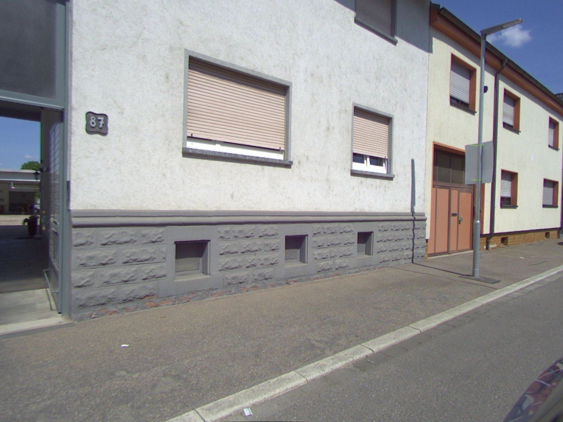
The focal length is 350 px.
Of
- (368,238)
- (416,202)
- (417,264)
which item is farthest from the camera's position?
(416,202)

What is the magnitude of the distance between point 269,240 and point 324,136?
2348 millimetres

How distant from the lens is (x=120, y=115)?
4.41m

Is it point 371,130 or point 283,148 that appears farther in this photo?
point 371,130

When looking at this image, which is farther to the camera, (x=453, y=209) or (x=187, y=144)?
(x=453, y=209)

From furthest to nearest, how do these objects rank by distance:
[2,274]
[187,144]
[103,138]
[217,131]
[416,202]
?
1. [416,202]
2. [2,274]
3. [217,131]
4. [187,144]
5. [103,138]

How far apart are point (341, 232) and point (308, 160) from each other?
1.60m

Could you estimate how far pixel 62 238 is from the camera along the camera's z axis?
424 centimetres

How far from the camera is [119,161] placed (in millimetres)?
4426

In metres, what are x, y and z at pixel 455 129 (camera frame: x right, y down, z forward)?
(5.09, -2.30, 10.45)

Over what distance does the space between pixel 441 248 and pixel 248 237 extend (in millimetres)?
7431

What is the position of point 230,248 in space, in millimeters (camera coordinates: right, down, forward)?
(-798, 558, 5393)

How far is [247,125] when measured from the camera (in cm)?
580

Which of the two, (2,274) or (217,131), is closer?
(217,131)

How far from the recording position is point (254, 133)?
5896mm

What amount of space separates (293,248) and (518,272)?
18.1 ft

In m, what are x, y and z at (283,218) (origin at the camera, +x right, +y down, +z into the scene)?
(0.03, 0.12, 6.10)

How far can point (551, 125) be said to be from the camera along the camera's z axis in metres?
17.5

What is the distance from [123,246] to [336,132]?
15.1 feet

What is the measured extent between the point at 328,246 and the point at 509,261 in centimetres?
597

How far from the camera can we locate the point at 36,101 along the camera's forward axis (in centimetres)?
395

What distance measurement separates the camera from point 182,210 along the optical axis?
16.2 feet

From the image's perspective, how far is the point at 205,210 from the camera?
5177 mm
